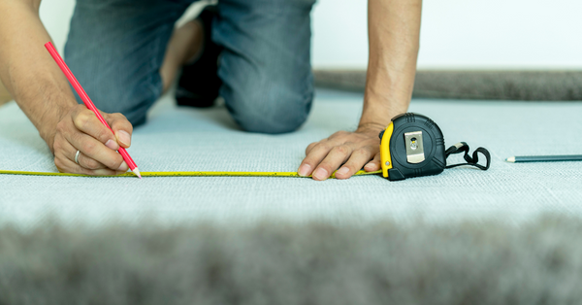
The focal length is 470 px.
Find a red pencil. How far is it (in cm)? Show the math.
Pixel: (88, 102)
Opposite edges: (47, 43), (141, 178)
Apparent span = sqrt((141 - 47)**2 + (178 - 43)**2) = 165 px
Actual span ~ 17.4 cm
Depth = focal length * actual span / apparent span = 470 * 17.4 / 165 = 49.6 cm
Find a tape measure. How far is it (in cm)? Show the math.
Pixel: (419, 149)
Opposite edges: (380, 144), (490, 157)
Apparent span = sqrt((490 - 380)**2 + (157 - 144)**2) = 111 px
Actual span ~ 11.7 cm
Depth = focal length * actual span / apparent span = 470 * 11.7 / 111 = 49.5 cm
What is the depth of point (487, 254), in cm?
36.9
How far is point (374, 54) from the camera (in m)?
0.662
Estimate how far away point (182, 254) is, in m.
0.366
